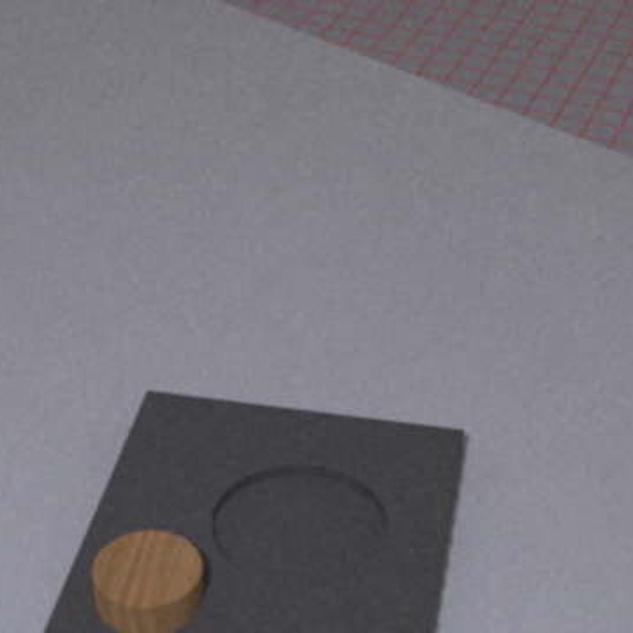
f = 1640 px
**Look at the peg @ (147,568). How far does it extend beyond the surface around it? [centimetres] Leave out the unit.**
0.8

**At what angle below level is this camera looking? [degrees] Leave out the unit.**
36

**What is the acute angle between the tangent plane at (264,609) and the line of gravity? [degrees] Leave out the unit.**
90

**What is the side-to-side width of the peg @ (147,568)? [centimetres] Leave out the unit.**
2.3

